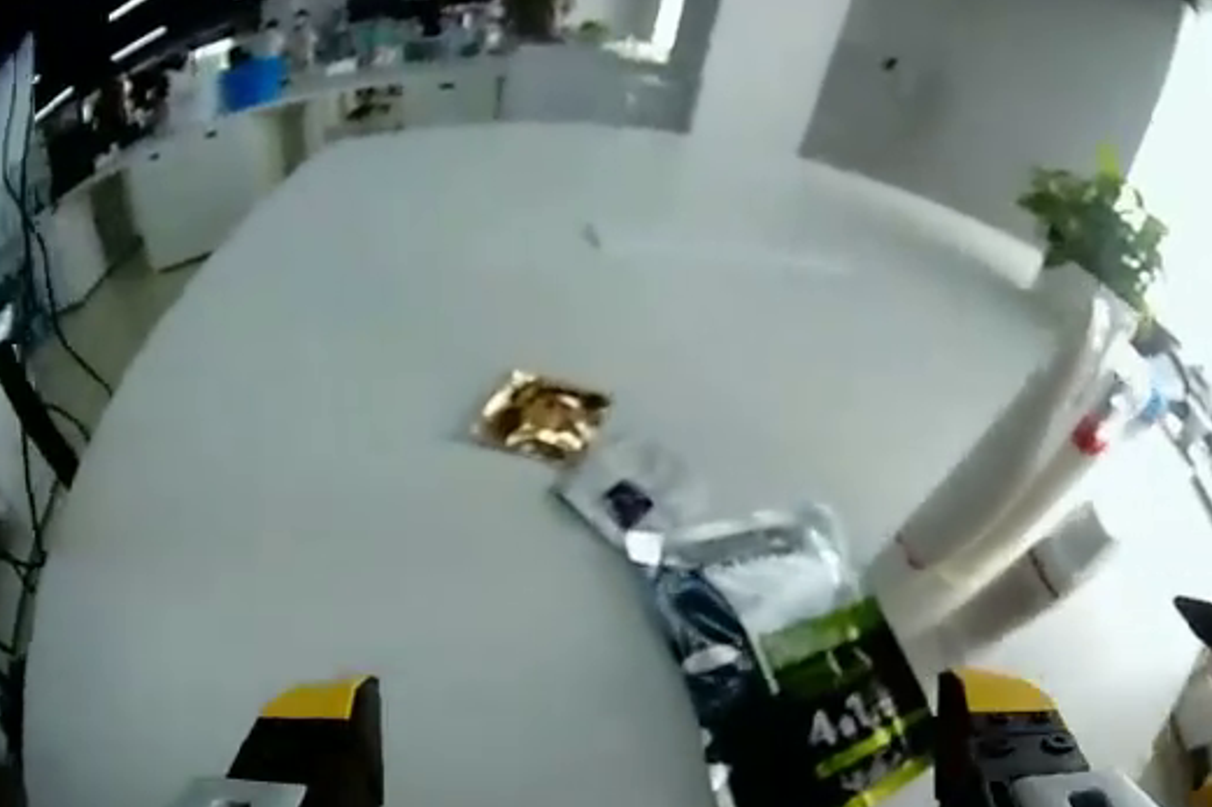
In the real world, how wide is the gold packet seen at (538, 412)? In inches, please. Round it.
3 in.

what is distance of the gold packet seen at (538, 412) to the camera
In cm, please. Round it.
27 cm.

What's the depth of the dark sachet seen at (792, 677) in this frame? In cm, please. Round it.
19 cm.

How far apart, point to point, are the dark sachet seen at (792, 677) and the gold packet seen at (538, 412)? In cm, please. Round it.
19 cm.

